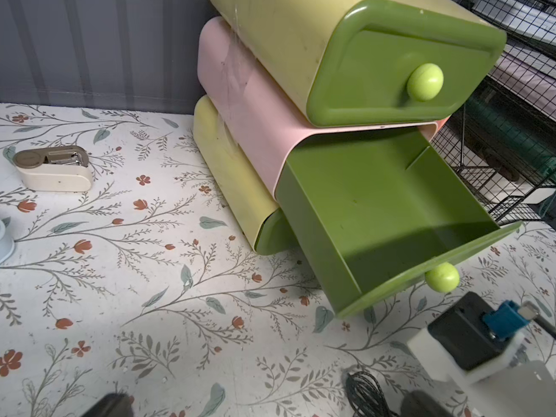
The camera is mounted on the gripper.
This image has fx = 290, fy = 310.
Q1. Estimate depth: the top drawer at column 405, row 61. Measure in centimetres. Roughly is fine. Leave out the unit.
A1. 20

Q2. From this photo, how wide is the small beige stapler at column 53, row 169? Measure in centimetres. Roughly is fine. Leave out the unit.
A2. 5

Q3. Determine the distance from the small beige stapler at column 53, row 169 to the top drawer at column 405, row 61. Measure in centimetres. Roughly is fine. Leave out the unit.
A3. 33

